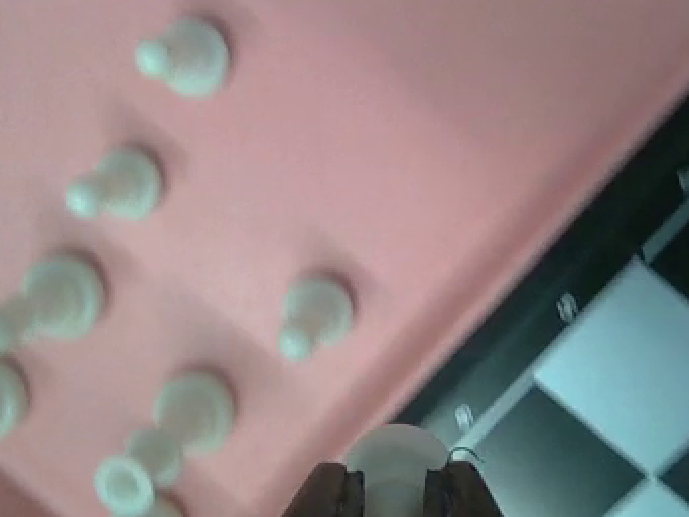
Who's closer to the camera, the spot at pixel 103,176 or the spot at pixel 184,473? the spot at pixel 103,176
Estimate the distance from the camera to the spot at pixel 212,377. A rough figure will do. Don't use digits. nineteen centimetres
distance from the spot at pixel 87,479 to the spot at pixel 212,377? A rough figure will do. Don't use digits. five centimetres
